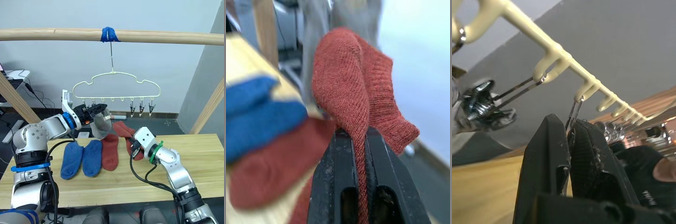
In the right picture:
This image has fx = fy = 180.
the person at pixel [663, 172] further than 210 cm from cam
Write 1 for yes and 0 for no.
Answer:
0
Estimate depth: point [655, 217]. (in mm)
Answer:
Estimated at 52 mm.
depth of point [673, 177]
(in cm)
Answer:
It's 89.8 cm away.
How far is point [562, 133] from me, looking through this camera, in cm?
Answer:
About 7.5 cm from the camera.
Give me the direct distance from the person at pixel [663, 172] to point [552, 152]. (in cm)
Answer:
It's about 101.7 cm.
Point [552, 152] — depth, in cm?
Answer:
6.4 cm from the camera.
